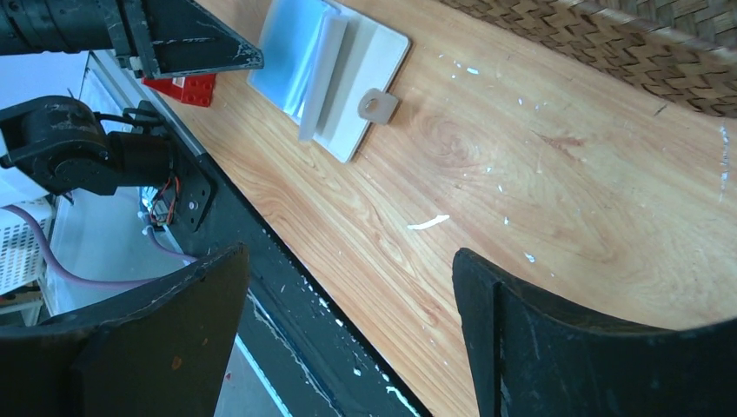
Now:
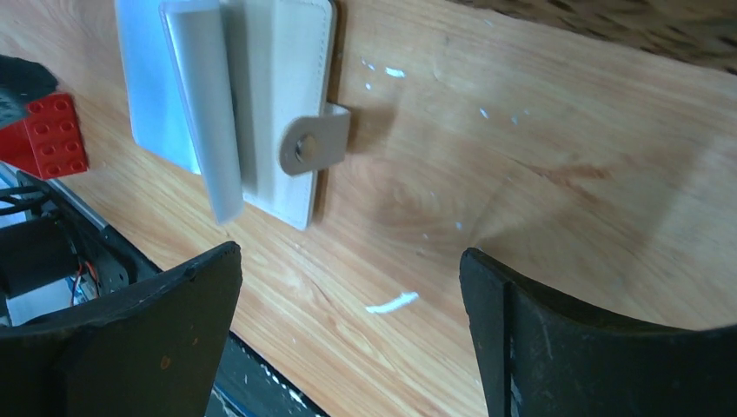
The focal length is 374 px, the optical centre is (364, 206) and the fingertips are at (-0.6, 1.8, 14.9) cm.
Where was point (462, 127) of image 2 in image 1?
[506, 108]
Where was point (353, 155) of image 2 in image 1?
[430, 117]
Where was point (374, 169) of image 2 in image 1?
[442, 128]
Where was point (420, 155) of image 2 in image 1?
[475, 122]
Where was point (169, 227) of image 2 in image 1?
[263, 157]
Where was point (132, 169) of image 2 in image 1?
[249, 111]
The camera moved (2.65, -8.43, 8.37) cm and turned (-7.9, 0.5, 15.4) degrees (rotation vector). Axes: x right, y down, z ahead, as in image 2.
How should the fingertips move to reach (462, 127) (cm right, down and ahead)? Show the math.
Same point in image 1: (506, 108)
Lens distortion: small
Corrected for the turn = (506, 108) rotated by (7.9, -0.5, -15.4) degrees = (470, 15)
Parallax in y = 15 - 127 = -112 px
Pixels from centre = 15 - 206 = -191 px
Depth = (focal length * move down - pixels from centre * move ahead) / parallax = (374 * (-8.43) - (-191) * 8.37) / (-112) = (-3152.82 - (-1598.67)) / (-112) = -1554.15 / (-112) = 13.9 cm
Right of the camera = (x - centre x) * depth / focal length = (462 - 364) * 13.9 / 374 = 3.6 cm
Down from the camera = (y - centre y) * depth / focal length = (127 - 206) * 13.9 / 374 = -2.9 cm
Offset = (right, down, depth) - fingertips = (3.6, -2.9, 13.9) - (-0.6, 1.8, 14.9) = (4.2, -4.7, -1.0) cm
Between the fingers? no
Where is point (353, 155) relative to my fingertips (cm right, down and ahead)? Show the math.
Same point in image 1: (430, 117)
Lens distortion: small
Corrected for the turn = (430, 117) rotated by (7.9, -0.5, -15.4) degrees = (395, 46)
Parallax in y = 46 - 155 = -109 px
Pixels from centre = 46 - 206 = -160 px
Depth = (focal length * move down - pixels from centre * move ahead) / parallax = (374 * (-8.43) - (-160) * 8.37) / (-109) = (-3152.82 - (-1339.2)) / (-109) = -1813.62 / (-109) = 16.6 cm
Right of the camera = (x - centre x) * depth / focal length = (353 - 364) * 16.6 / 374 = -0.5 cm
Down from the camera = (y - centre y) * depth / focal length = (155 - 206) * 16.6 / 374 = -2.3 cm
Offset = (right, down, depth) - fingertips = (-0.5, -2.3, 16.6) - (-0.6, 1.8, 14.9) = (0.1, -4.1, 1.7) cm
Between the fingers? no
